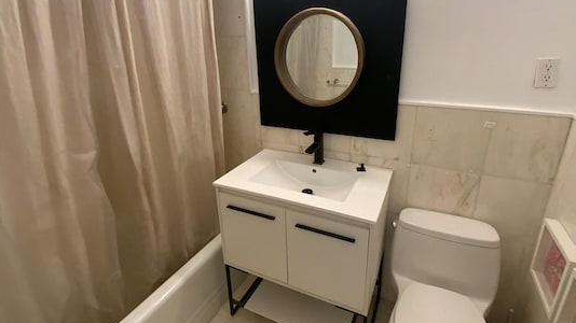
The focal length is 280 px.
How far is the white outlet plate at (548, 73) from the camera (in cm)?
105.6
